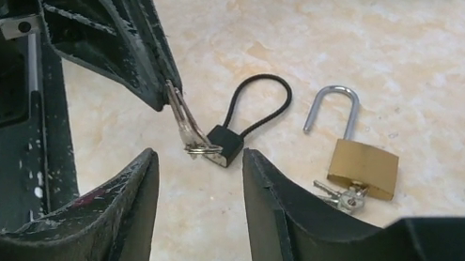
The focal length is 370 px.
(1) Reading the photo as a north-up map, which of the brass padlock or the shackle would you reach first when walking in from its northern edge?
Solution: the shackle
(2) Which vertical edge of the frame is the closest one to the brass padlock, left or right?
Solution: right
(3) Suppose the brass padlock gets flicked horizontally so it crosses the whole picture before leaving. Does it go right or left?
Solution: left
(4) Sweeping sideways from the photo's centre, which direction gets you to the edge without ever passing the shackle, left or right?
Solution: left
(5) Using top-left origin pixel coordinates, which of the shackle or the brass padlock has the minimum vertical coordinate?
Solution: the shackle
